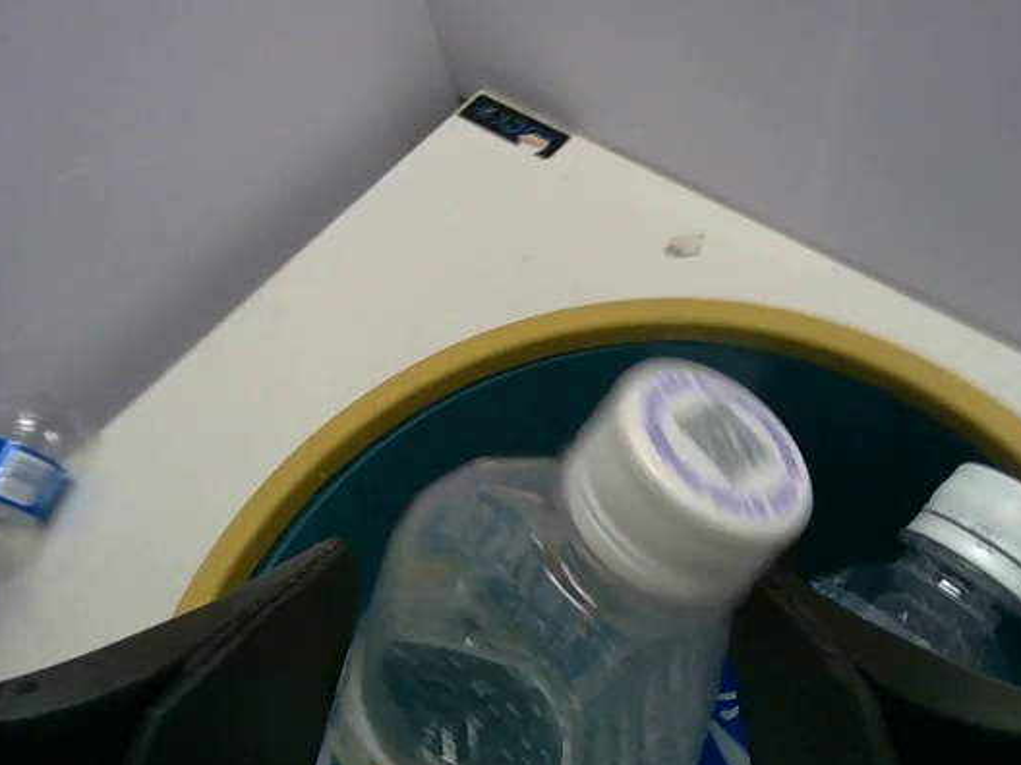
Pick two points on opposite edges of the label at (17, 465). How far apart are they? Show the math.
True size ≈ 4.0 cm
Endpoints: (3, 502), (25, 446)
Apparent size = √((25 - 3)² + (502 - 446)²) = 60 px
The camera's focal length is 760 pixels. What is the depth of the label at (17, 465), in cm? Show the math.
Depth = focal length · true size / apparent size = 760 · 4.0 / 60 = 50.7 cm
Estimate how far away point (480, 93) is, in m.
0.689
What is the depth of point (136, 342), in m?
0.609
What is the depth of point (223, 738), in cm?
9.3
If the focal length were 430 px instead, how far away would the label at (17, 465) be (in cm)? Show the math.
Depth = focal length · true size / apparent size = 430 · 4.0 / 60 = 28.7 cm
